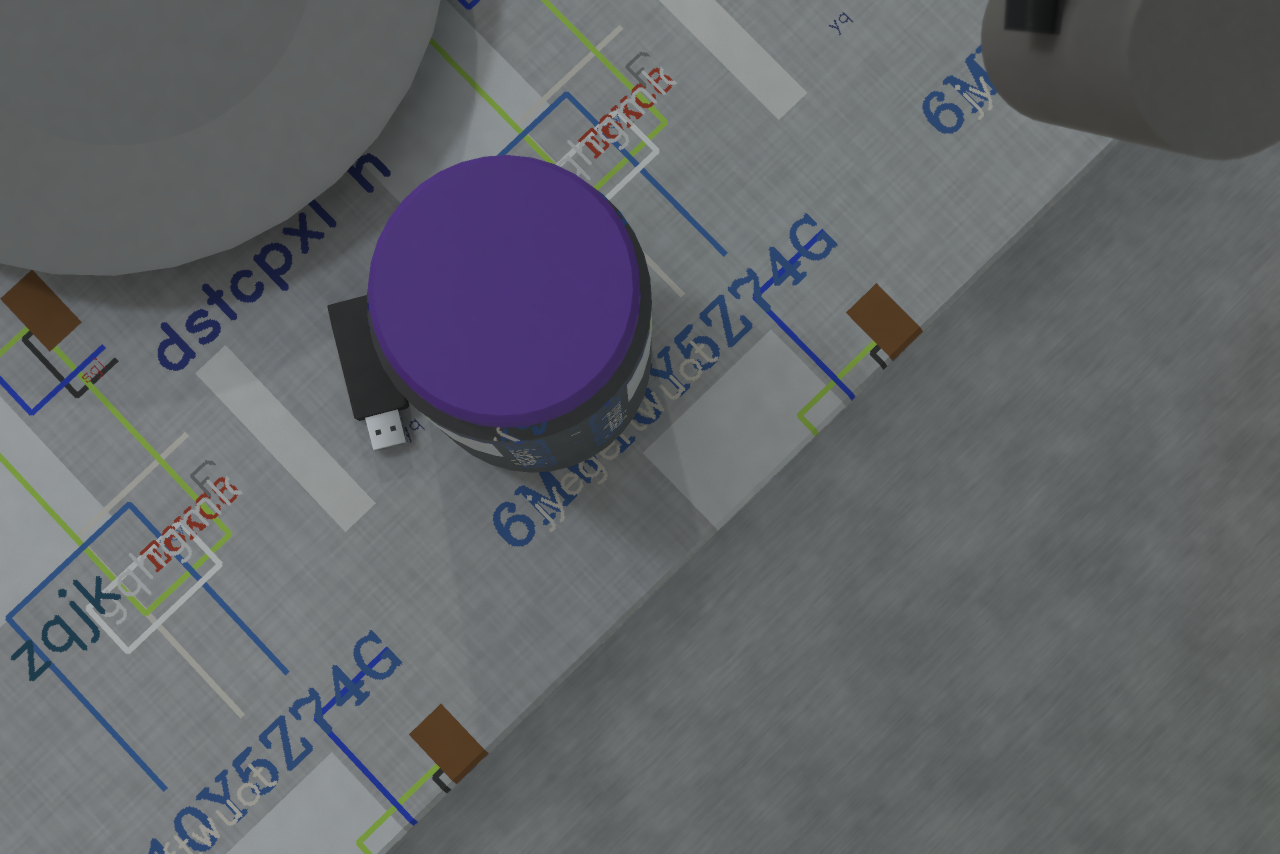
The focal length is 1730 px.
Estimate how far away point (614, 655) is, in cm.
153.2
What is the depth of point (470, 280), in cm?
47.3
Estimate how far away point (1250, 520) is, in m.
1.541
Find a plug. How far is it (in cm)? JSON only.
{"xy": [367, 375], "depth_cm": 59.9}
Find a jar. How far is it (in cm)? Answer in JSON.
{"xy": [514, 311], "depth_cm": 47.2}
